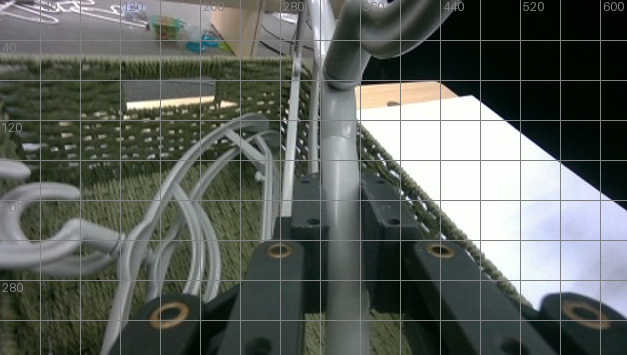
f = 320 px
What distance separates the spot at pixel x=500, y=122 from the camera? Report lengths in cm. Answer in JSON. {"answer_cm": 70.1}
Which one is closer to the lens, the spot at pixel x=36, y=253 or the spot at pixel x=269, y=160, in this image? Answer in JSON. {"answer": "spot at pixel x=36, y=253"}
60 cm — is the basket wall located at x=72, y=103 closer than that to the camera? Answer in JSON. {"answer": true}
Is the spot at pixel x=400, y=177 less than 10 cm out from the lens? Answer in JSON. {"answer": false}
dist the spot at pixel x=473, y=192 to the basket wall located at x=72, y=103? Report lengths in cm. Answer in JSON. {"answer_cm": 49.8}
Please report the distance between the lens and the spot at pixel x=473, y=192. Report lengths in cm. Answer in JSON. {"answer_cm": 48.4}
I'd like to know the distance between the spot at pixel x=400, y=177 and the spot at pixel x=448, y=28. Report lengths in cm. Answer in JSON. {"answer_cm": 123.1}
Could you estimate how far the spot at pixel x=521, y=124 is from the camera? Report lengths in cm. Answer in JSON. {"answer_cm": 108.7}
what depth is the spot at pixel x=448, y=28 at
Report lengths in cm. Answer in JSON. {"answer_cm": 124.4}
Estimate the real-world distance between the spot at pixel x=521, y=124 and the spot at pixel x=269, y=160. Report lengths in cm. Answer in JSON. {"answer_cm": 107.9}
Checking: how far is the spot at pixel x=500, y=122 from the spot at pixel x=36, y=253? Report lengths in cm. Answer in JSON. {"answer_cm": 78.9}
